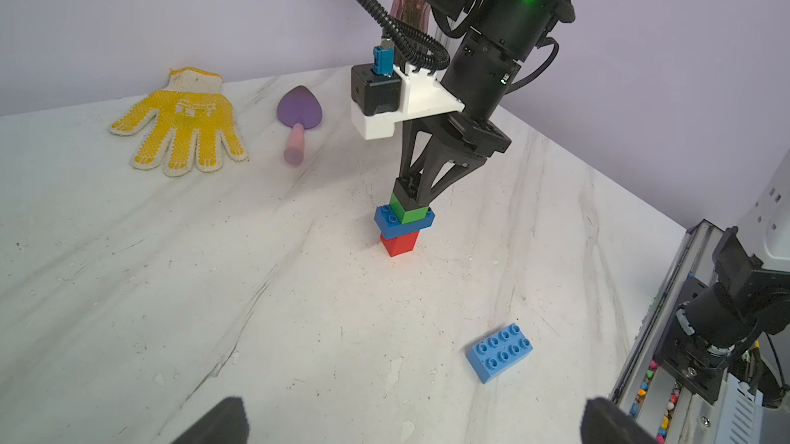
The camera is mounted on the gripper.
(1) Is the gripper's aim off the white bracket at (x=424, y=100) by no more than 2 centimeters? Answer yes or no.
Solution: No.
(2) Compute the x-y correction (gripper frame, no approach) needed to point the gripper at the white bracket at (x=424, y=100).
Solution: 0.3 centimeters right, then 4.5 centimeters up.
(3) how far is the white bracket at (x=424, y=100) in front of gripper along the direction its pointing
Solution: About 23.3 centimeters.
